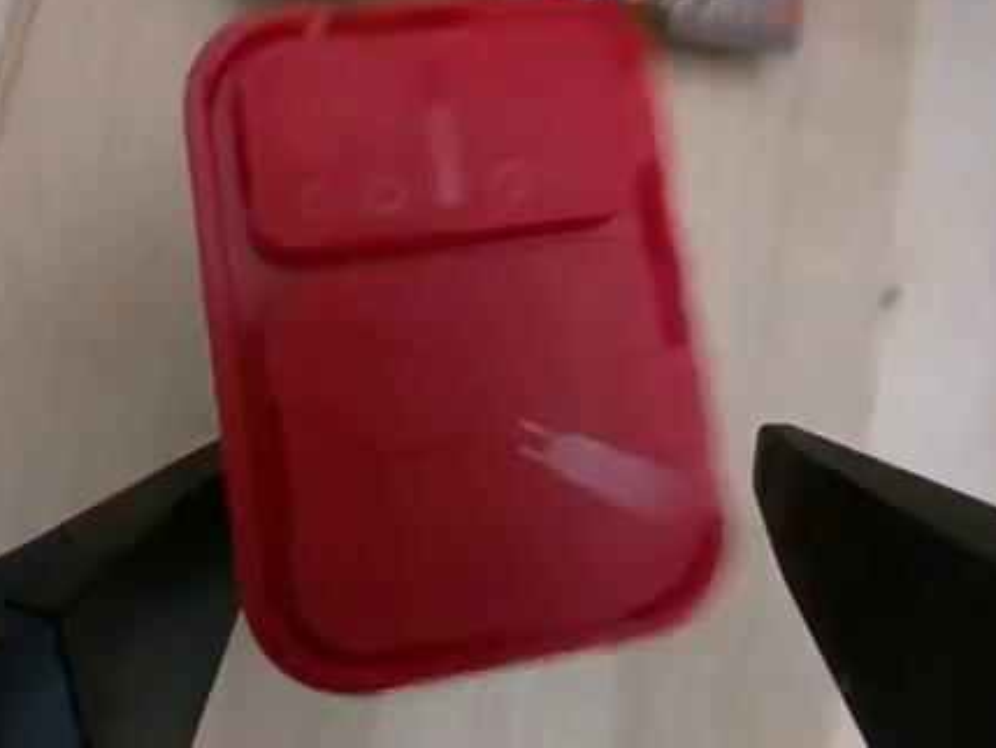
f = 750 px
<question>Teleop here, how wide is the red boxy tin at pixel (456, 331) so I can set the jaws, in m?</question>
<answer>0.045 m</answer>
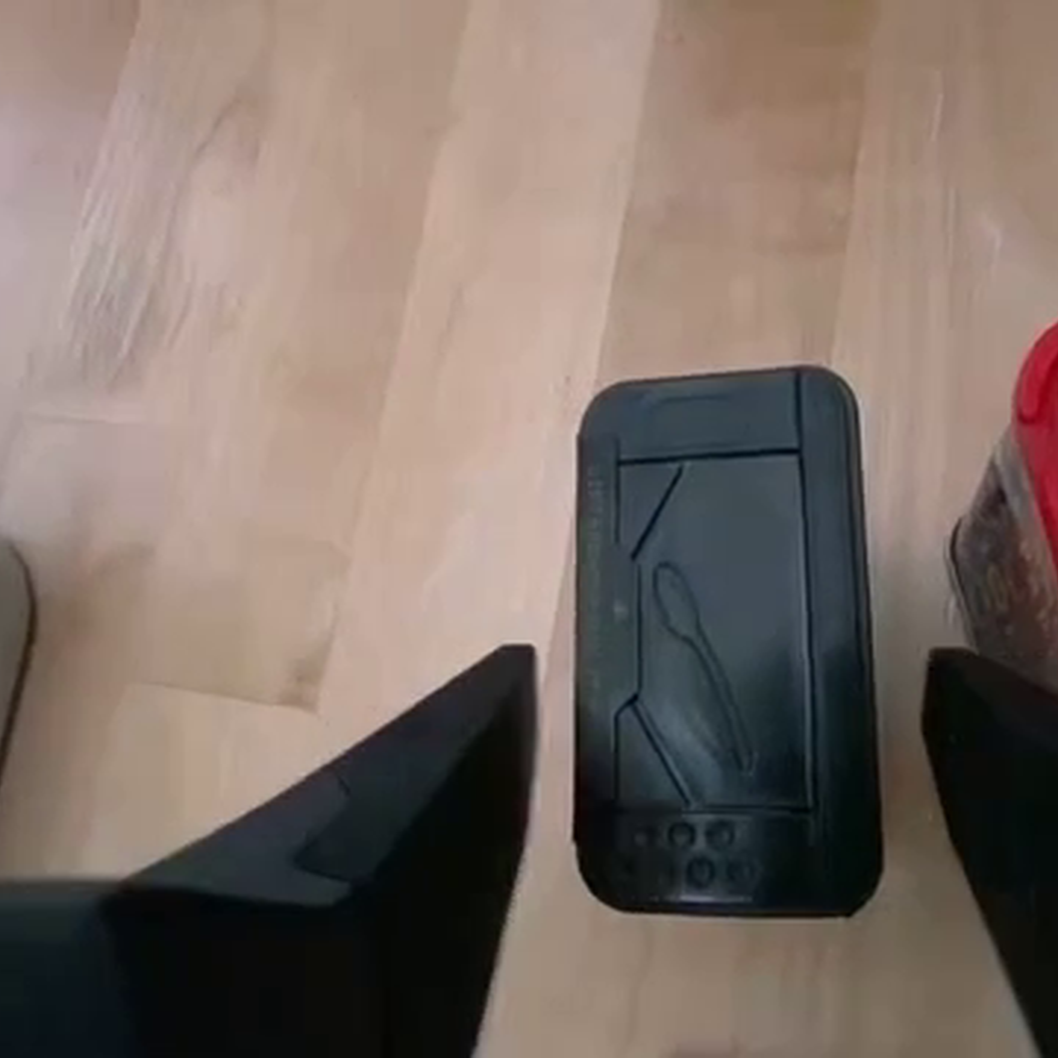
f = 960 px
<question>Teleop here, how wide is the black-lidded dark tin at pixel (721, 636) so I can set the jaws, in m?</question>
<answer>0.031 m</answer>
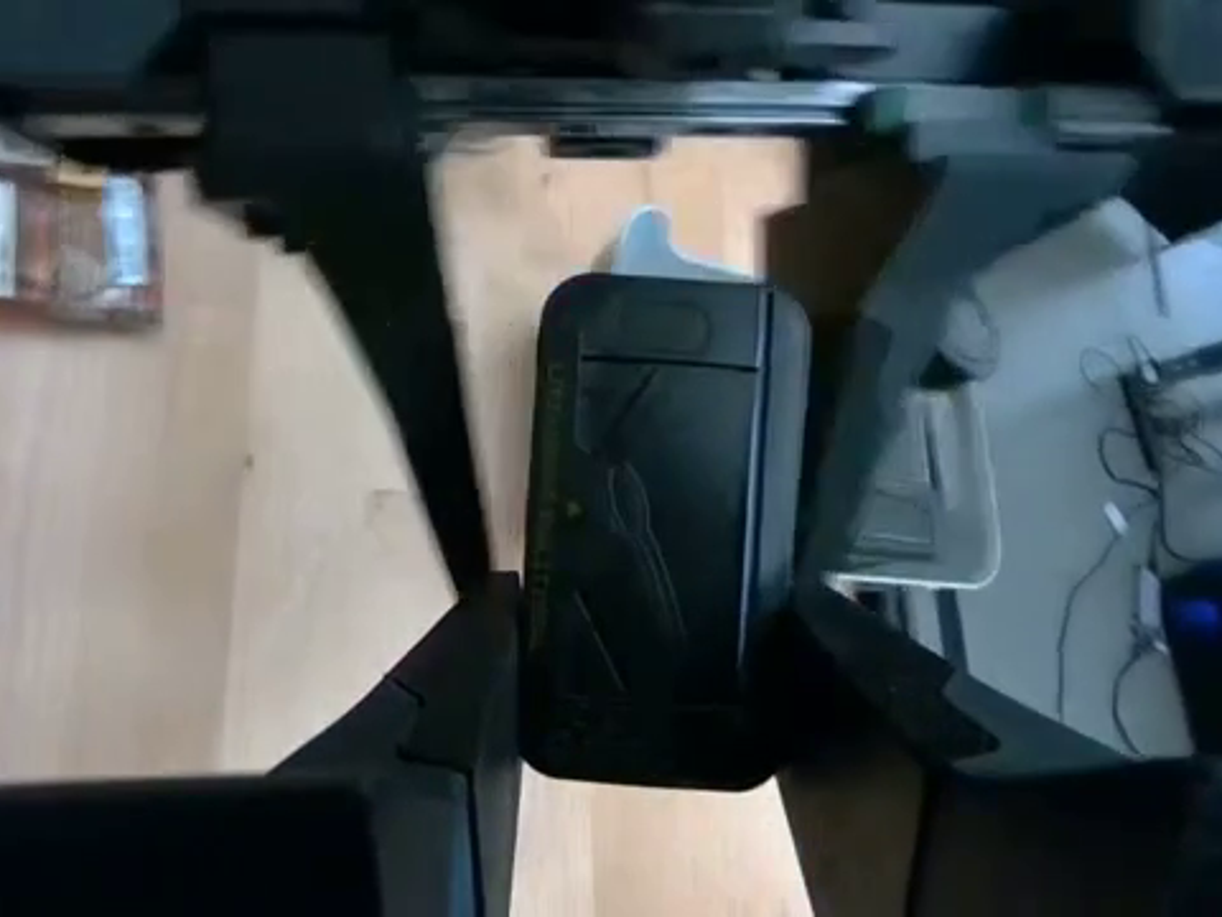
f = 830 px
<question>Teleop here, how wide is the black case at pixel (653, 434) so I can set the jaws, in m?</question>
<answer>0.029 m</answer>
